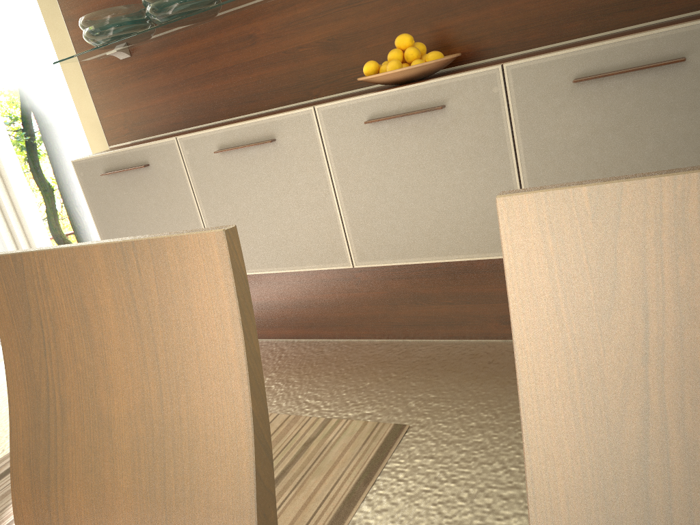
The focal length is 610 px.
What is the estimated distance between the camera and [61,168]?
337cm

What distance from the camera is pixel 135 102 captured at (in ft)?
9.02

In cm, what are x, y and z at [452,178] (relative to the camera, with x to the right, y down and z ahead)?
(31, -26, 185)

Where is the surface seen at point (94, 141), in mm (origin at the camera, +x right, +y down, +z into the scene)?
(-1267, -602, 3009)

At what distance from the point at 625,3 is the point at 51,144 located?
2.90 m

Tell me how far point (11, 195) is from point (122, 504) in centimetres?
358

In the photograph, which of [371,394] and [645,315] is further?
[371,394]

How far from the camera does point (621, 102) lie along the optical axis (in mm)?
1568

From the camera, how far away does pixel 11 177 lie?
359 cm

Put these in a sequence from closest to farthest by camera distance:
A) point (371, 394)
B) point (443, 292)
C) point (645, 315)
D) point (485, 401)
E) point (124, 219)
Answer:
point (645, 315) < point (485, 401) < point (371, 394) < point (443, 292) < point (124, 219)

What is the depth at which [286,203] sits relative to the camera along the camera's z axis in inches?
85.0

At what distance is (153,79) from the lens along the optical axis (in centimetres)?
265

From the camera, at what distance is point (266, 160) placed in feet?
6.98

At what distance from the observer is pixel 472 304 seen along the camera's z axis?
7.76ft

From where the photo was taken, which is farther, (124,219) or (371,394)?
(124,219)

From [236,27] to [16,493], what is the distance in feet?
6.77

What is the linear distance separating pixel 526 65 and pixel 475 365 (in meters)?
1.09

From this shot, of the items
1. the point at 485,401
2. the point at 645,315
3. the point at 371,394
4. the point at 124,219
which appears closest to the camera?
the point at 645,315

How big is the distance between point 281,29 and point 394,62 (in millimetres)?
661

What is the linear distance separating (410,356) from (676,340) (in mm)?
2089

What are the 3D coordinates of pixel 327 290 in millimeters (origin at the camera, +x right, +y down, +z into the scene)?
(-100, 121, 2659)

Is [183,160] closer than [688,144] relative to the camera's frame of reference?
No

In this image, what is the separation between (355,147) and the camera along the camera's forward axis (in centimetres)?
196
